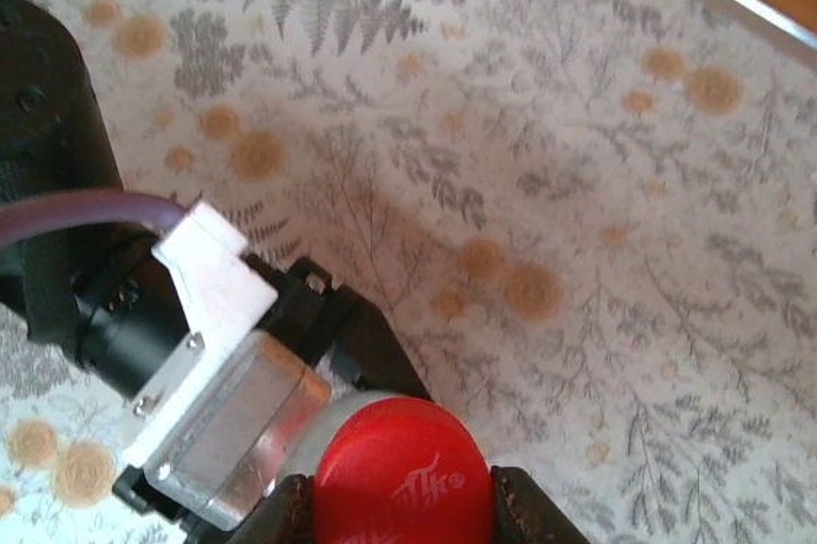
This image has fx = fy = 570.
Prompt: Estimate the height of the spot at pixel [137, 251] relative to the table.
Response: 0.172 metres.

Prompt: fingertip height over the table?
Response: 0.254 metres.

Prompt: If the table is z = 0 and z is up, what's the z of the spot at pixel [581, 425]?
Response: 0.000 metres.

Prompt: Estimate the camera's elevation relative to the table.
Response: 0.355 metres.

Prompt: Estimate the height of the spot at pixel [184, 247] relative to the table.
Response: 0.236 metres.

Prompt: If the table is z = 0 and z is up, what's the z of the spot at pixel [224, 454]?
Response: 0.229 metres.

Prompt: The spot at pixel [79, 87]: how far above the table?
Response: 0.237 metres.

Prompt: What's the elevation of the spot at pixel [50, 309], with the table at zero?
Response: 0.198 metres.

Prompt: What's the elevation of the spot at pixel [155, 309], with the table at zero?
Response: 0.171 metres.

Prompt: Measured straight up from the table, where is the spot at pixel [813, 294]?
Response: 0.000 metres.

